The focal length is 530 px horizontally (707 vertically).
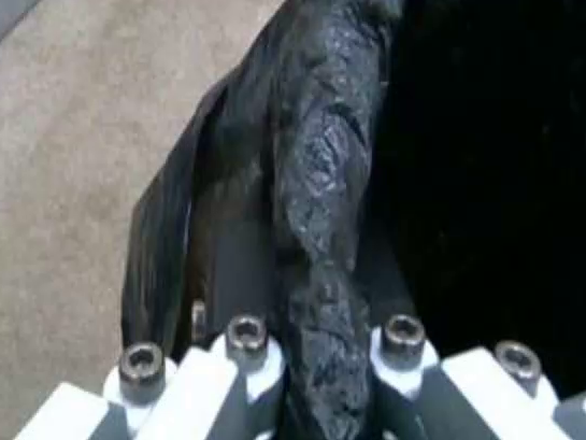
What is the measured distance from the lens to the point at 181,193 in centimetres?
15.1

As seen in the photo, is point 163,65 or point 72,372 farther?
point 163,65

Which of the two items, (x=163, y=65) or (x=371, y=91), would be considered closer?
(x=371, y=91)

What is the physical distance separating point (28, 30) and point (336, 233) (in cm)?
64.6

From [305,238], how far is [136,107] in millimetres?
561

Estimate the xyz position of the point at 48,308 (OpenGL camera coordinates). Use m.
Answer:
(-0.225, -0.061, -0.467)

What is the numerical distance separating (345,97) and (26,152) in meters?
0.519

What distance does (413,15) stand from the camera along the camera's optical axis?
0.146 metres

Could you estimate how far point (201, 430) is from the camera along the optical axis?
0.077 meters

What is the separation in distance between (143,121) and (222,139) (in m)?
0.502

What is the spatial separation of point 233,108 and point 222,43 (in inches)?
24.13

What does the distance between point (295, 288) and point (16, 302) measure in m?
0.441

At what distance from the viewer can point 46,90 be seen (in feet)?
1.934

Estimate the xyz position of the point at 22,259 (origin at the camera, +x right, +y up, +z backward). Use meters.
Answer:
(-0.258, -0.029, -0.480)

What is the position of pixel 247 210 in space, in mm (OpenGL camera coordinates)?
(-11, 2, -123)

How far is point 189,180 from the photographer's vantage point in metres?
0.148

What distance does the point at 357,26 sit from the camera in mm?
125

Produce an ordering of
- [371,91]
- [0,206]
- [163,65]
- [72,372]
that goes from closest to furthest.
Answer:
[371,91] → [72,372] → [0,206] → [163,65]

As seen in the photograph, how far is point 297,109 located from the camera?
0.376 feet

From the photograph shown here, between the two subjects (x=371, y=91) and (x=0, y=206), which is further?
(x=0, y=206)

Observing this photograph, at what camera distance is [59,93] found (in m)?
0.594

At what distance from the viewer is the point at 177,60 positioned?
0.681 m

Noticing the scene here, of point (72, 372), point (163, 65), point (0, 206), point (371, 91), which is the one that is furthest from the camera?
point (163, 65)
